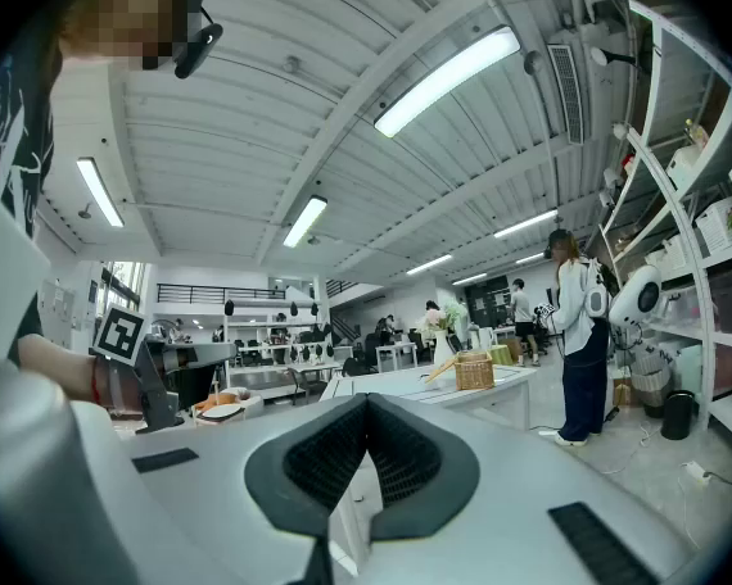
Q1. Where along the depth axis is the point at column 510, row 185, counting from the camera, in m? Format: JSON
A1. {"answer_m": 2.43}

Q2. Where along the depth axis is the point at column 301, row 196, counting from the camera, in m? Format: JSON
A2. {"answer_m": 2.51}

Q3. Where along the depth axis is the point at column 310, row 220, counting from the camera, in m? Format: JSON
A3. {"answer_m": 2.40}

